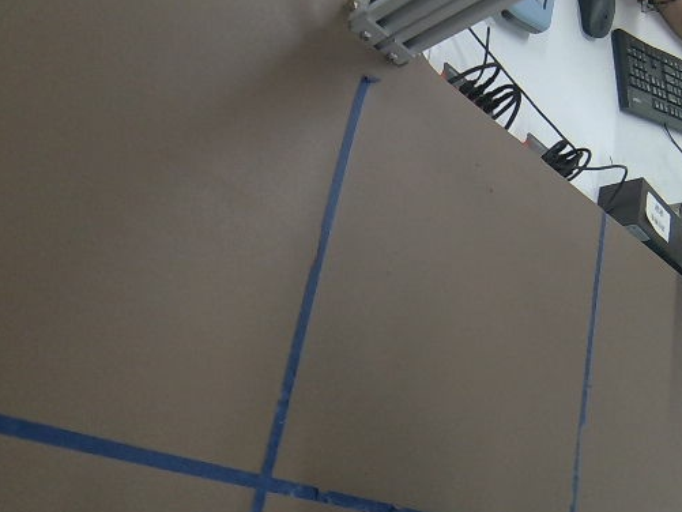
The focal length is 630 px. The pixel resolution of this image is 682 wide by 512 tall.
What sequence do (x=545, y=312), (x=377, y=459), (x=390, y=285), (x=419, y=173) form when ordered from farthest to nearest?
(x=545, y=312), (x=419, y=173), (x=390, y=285), (x=377, y=459)

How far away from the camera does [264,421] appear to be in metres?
0.438

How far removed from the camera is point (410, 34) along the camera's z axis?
1.759 feet

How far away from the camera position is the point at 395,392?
1.714 feet

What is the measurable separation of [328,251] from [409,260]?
0.090 metres

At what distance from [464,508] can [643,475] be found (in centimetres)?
34.0

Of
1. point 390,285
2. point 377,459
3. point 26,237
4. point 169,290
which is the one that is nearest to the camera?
point 26,237

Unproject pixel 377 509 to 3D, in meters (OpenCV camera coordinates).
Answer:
(0.029, 0.200, 0.492)

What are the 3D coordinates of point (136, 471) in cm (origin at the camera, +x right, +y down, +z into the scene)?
(-12.2, 12.9, 37.7)

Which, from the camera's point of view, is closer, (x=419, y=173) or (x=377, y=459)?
(x=377, y=459)

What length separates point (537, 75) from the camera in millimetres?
911

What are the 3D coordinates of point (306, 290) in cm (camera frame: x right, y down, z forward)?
(-2.6, 2.6, 47.8)

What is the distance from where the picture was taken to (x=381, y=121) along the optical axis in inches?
21.92

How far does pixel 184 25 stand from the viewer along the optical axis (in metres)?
0.443

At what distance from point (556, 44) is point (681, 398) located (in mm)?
543

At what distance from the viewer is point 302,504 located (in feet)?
1.470

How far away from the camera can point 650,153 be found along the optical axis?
112.4 cm

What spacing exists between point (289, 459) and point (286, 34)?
322 mm

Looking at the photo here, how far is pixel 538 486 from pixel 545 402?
8.5 centimetres

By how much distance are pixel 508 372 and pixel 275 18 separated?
391 millimetres

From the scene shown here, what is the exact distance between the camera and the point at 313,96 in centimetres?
51.0

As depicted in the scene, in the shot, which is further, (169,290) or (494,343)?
(494,343)
